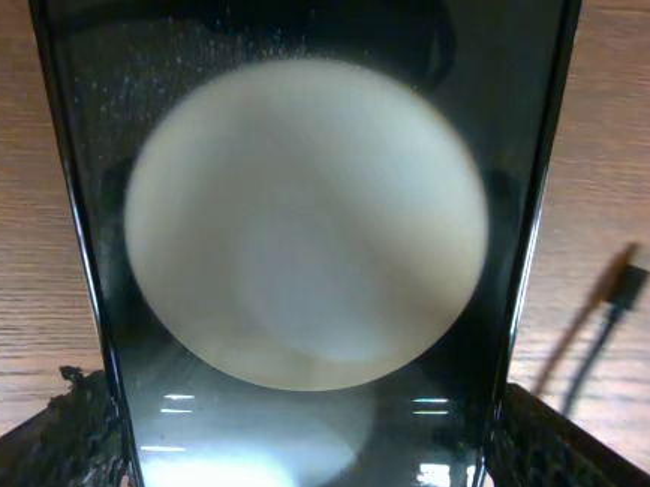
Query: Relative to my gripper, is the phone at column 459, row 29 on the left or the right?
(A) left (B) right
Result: (B)
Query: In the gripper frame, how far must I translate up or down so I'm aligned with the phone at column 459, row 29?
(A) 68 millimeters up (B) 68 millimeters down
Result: (A)
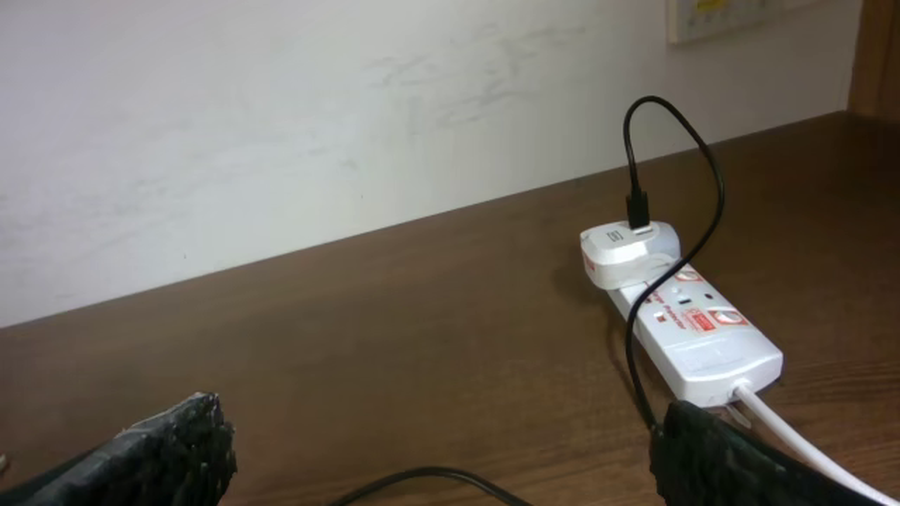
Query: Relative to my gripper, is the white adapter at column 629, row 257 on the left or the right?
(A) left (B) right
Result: (B)
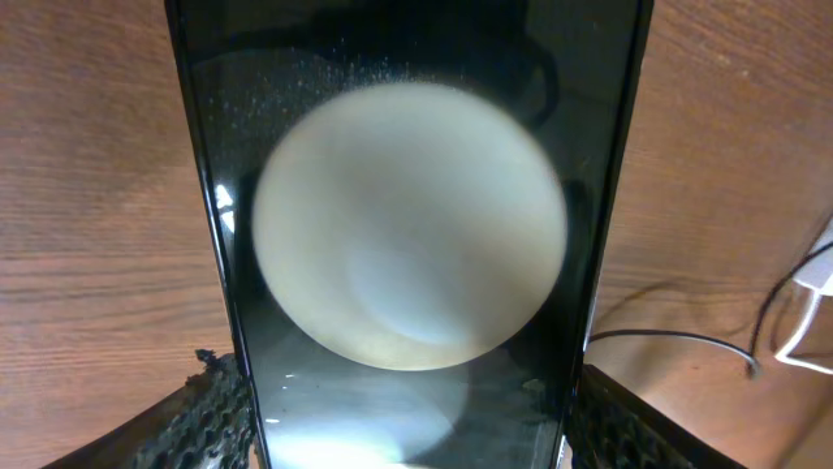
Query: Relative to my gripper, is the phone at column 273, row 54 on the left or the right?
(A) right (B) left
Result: (B)
